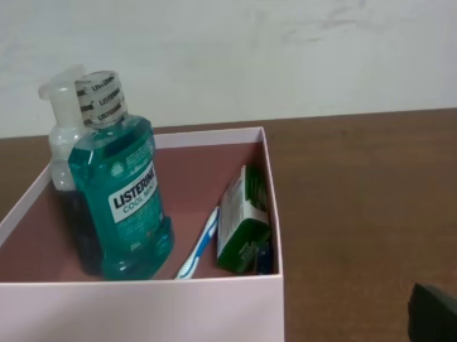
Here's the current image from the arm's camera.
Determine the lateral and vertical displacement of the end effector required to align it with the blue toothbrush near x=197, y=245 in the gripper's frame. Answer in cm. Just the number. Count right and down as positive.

0.5, 15.5

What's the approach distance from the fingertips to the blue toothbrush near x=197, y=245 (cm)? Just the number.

23.8

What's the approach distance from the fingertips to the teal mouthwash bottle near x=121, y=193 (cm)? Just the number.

19.3

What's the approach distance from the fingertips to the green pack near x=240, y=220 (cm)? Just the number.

20.4

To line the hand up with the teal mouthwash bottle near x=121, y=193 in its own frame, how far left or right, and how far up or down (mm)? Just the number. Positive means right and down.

-52, 76

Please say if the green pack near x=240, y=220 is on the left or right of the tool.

right

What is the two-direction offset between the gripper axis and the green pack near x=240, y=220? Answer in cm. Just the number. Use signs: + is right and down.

3.8, 10.5

